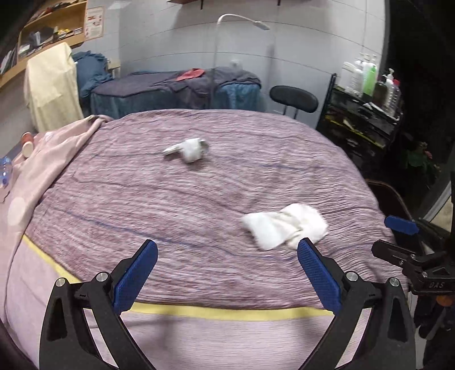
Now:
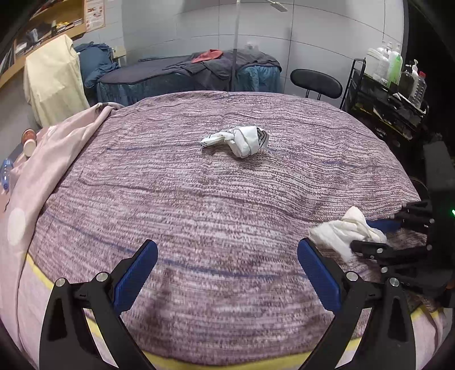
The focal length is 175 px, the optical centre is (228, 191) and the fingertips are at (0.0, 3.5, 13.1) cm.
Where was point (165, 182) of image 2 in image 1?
[134, 179]
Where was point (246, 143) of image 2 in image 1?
[191, 151]
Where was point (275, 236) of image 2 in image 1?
[204, 217]
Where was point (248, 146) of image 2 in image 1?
[192, 153]
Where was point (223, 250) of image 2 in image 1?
[162, 222]
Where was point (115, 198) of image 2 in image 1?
[98, 190]
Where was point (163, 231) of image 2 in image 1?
[126, 210]
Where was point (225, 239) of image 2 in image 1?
[164, 216]
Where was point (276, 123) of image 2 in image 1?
[227, 136]
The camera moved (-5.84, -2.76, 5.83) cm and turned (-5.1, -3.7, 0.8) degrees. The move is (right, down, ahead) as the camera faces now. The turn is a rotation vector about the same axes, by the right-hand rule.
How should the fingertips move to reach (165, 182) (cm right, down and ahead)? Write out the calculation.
In image 1: (134, 179)
Lens distortion: too large to triangulate
Estimated depth ≈ 19.4 cm
Right of the camera ≈ -7.3 cm
Down from the camera ≈ -1.1 cm
From the fingertips = (right, down, depth) − fingertips = (-7.3, -1.1, 19.4) − (0.0, 3.5, 13.1) = (-7.3, -4.6, 6.3) cm
Is that point where the fingertips would close? no
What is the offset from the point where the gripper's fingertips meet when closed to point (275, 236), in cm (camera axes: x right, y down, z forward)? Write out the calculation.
In image 1: (204, 217)
Lens distortion: small
With the camera's turn undone = (204, 217) rotated by (5.1, 3.7, -0.8) degrees = (216, 201)
Parallax in x = 216 − 275 = -59 px
Pixels from centre = 216 − 228 = -12 px
Depth = (focal length × move right − pixels from centre × move ahead) / parallax = (175 × (-5.84) − (-12) × 5.83) / (-59) = (-1022 − (-69.96)) / (-59) = -952.04 / (-59) = 16.1 cm
Right of the camera ≈ 4.6 cm
Down from the camera ≈ 4.3 cm
From the fingertips = (right, down, depth) − fingertips = (4.6, 4.3, 16.1) − (0.0, 3.5, 13.1) = (4.6, 0.8, 3.0) cm
Is that point where the fingertips would close? no
